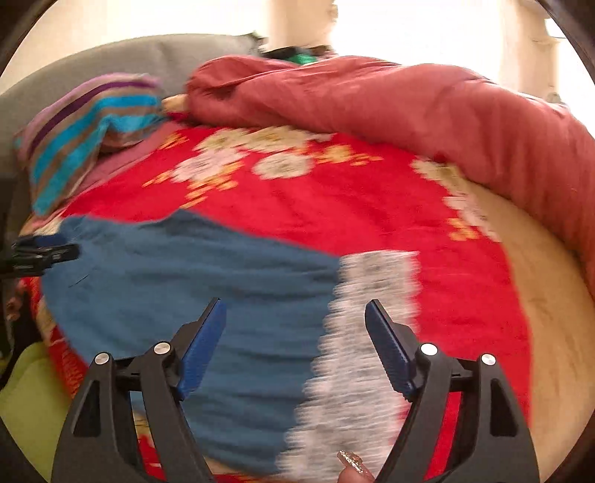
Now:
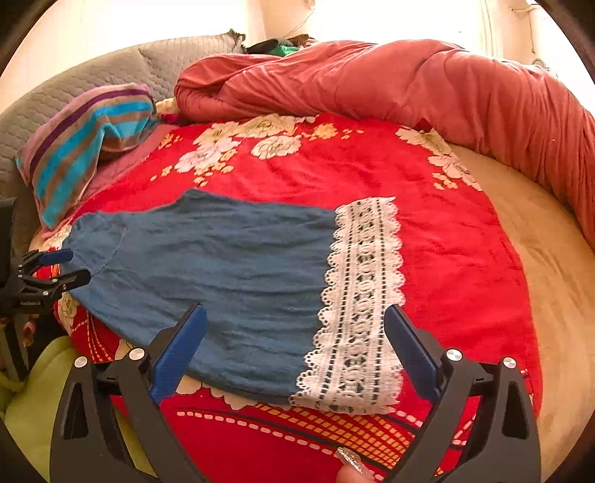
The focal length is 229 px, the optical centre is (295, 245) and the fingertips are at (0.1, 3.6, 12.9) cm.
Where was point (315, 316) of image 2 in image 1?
[304, 389]
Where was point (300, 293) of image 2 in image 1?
[290, 359]
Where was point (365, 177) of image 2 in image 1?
[376, 216]
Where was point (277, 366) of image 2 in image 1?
[259, 443]
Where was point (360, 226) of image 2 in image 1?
[367, 285]
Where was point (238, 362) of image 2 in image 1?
[217, 431]
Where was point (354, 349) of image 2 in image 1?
[345, 435]
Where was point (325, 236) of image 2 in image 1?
[325, 291]
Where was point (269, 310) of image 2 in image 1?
[254, 375]
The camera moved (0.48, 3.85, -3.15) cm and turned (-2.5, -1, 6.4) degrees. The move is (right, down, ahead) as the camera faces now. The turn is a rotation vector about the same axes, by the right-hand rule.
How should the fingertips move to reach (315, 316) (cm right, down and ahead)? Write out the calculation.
In image 1: (304, 389)
Lens distortion: too large to triangulate
Depth by eye ≈ 17.3 cm
Right of the camera ≈ 1.6 cm
Down from the camera ≈ 5.6 cm
From the fingertips = (right, down, depth) - fingertips = (1.6, 5.6, 17.3) - (0.1, 3.6, 12.9) = (1.5, 2.0, 4.4) cm
Between the fingers? no
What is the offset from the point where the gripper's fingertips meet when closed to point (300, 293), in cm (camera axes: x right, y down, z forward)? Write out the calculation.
In image 1: (290, 359)
Lens distortion: too large to triangulate
Depth by eye ≈ 18.9 cm
Right of the camera = (x - centre x) · depth / focal length = (300 - 295) · 18.9 / 229 = 0.4 cm
Down from the camera = (y - centre y) · depth / focal length = (293 - 245) · 18.9 / 229 = 4.0 cm
From the fingertips = (right, down, depth) - fingertips = (0.4, 4.0, 18.9) - (0.1, 3.6, 12.9) = (0.3, 0.4, 6.0) cm
Between the fingers? no
